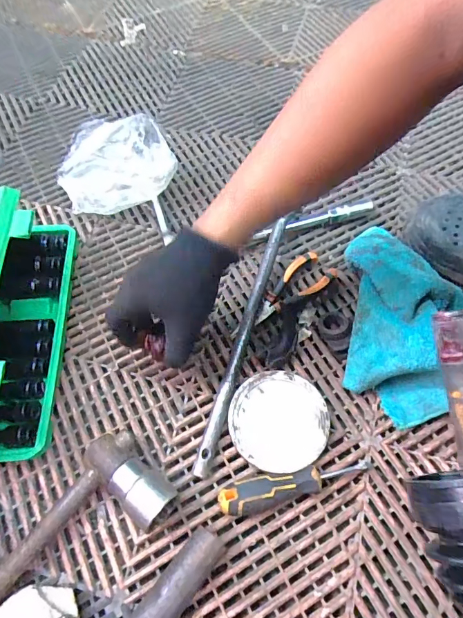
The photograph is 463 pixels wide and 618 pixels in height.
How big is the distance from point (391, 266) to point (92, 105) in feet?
1.80

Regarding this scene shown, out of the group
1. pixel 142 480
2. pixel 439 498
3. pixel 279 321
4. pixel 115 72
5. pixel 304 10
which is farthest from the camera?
pixel 304 10

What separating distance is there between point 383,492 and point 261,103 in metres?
0.59

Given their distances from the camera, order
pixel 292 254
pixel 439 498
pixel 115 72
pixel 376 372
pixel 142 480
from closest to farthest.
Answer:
pixel 439 498, pixel 142 480, pixel 376 372, pixel 292 254, pixel 115 72

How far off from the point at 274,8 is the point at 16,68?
50.4cm

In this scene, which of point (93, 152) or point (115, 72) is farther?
point (115, 72)

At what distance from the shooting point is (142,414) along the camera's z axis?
43.0 cm

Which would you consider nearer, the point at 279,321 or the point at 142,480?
the point at 142,480

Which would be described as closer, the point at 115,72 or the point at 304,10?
the point at 115,72

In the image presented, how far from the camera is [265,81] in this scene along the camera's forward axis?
0.69 m

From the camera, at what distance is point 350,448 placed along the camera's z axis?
16.28 inches

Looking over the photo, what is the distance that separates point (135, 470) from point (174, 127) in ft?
1.69

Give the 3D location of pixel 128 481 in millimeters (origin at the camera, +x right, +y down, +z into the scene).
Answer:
(-96, 161, 368)

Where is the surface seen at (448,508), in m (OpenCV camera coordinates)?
(0.122, 0.112, 0.222)

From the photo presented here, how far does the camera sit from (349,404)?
0.44 m

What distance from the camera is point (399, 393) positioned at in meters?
0.42

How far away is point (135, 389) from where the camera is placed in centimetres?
44.6

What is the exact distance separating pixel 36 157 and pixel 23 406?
396mm

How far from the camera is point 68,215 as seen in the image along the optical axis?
56.4 cm

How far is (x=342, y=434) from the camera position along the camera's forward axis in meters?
0.42

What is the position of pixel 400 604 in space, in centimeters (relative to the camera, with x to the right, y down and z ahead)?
(15.0, 26.2, 35.0)

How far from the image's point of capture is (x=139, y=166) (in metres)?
0.53

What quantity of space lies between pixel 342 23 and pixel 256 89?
276mm
